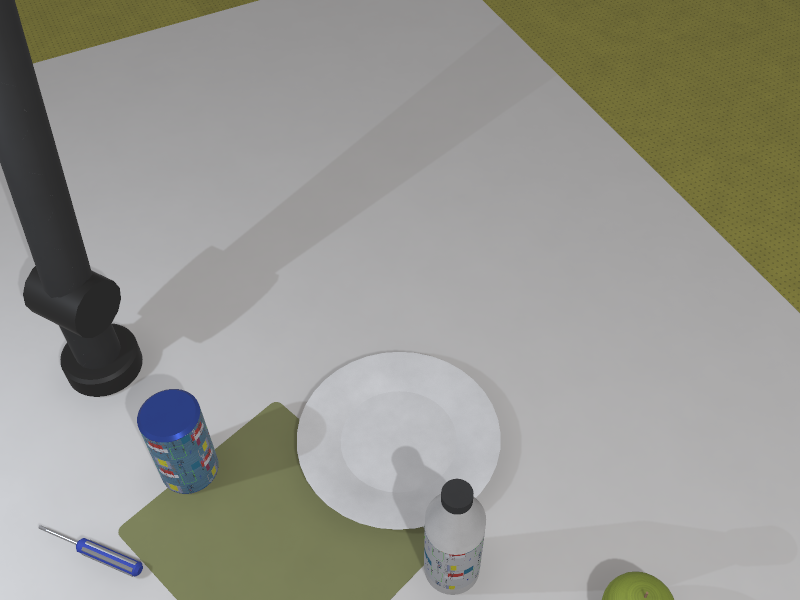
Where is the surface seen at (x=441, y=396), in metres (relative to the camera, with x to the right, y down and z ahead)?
(0.050, 0.117, 1.084)

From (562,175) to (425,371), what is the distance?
422 millimetres

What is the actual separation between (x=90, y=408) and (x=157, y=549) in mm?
214

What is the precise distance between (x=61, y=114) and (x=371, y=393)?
0.75 metres

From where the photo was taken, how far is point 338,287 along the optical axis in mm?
1206

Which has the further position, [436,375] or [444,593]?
[436,375]

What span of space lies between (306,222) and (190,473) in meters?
0.44

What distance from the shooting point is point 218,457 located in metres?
1.04

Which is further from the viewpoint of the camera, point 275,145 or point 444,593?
point 275,145

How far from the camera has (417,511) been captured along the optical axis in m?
0.98

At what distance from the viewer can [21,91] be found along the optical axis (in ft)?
2.65

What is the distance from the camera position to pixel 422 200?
1.31 m

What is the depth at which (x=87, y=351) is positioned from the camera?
1.06m

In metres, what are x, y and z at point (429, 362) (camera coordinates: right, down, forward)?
(0.037, 0.077, 1.106)

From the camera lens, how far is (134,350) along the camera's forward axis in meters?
1.10

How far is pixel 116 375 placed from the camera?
42.53 inches

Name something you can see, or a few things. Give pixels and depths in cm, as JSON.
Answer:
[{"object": "plate", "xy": [396, 437], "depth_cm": 105.2}, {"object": "screwdriver", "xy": [103, 554], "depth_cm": 95.3}]

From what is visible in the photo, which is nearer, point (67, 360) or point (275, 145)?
point (67, 360)
